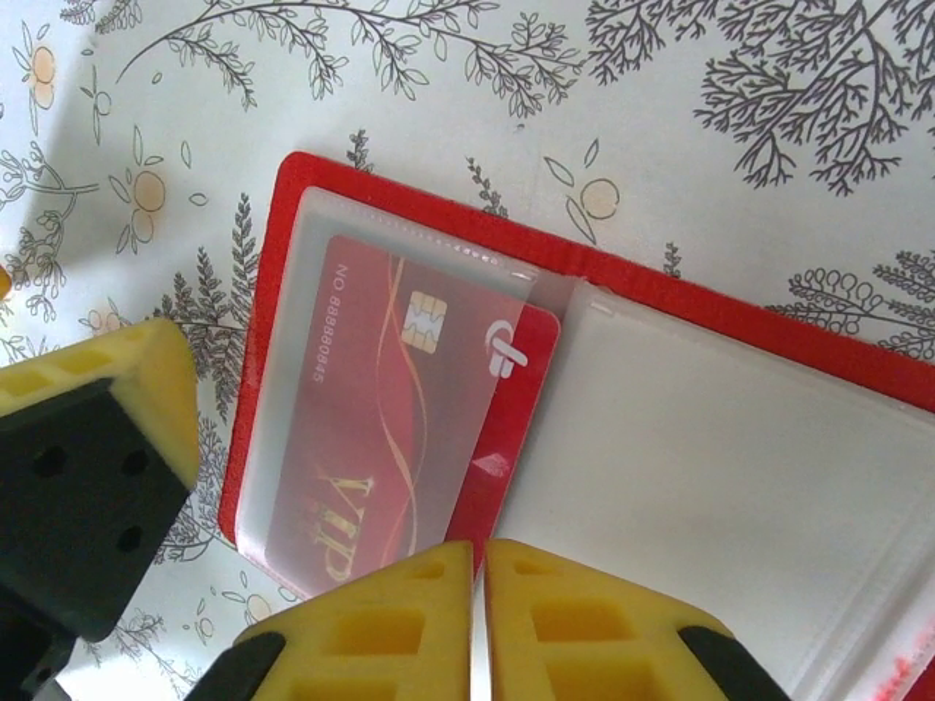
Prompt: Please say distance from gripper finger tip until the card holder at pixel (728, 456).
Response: 0.049 m

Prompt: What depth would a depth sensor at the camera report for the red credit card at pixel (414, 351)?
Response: 0.125 m

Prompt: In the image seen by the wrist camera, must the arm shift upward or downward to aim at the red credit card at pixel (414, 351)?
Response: up

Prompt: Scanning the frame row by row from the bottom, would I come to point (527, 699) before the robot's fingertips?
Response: yes

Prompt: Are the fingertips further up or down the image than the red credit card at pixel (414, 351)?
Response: down

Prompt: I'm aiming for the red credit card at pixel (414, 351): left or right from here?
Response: left

